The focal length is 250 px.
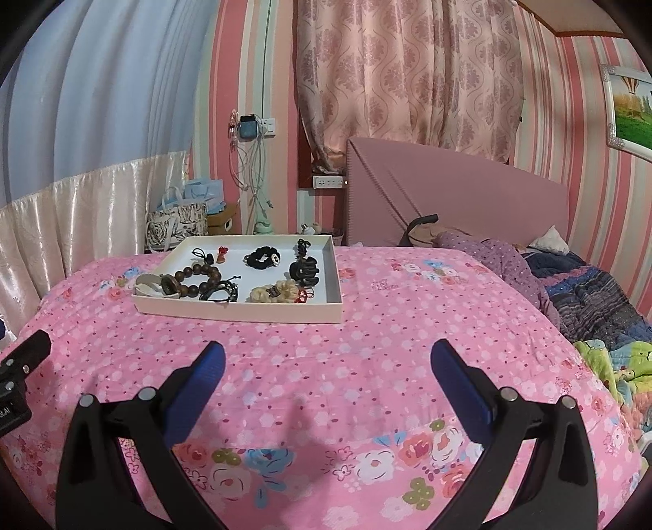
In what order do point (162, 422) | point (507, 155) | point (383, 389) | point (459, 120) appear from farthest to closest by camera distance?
1. point (507, 155)
2. point (459, 120)
3. point (383, 389)
4. point (162, 422)

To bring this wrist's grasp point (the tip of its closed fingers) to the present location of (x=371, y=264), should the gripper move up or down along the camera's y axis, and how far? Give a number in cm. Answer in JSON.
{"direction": "up", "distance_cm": 4.1}

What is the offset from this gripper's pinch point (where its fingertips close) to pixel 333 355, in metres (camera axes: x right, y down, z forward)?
(0.007, 0.067, 0.155)

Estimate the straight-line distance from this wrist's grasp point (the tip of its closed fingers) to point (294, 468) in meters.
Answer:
0.136

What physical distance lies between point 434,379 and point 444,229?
107.2cm

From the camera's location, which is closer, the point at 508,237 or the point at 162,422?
the point at 162,422

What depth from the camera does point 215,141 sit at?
1029 millimetres

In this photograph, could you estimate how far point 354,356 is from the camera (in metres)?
0.282

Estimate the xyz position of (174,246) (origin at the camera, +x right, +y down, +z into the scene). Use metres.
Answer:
(-0.545, -0.075, 0.781)

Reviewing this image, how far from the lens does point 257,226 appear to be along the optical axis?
1.179 metres

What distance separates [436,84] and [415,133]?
320 mm

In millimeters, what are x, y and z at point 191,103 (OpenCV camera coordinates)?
(-656, -792, 893)

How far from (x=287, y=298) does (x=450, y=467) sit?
296 millimetres

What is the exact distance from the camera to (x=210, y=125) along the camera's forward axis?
0.986 m

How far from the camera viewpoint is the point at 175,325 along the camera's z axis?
308mm

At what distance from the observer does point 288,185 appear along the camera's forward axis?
3.877 feet

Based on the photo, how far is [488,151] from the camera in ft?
3.910

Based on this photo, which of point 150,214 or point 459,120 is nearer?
point 150,214

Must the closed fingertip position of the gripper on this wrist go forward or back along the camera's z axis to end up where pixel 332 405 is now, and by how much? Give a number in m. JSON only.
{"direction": "forward", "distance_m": 0.093}

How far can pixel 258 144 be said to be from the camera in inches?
42.03

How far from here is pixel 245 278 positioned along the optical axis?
0.429 meters

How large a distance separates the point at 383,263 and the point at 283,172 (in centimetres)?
87.1

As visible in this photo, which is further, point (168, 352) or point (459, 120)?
point (459, 120)

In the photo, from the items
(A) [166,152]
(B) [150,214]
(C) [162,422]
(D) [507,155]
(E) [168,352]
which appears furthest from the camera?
(D) [507,155]

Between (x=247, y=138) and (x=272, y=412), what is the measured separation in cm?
117.4

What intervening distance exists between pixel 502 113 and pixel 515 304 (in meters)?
1.449

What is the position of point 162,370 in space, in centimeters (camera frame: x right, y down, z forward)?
(-19.5, 12.2, 23.3)
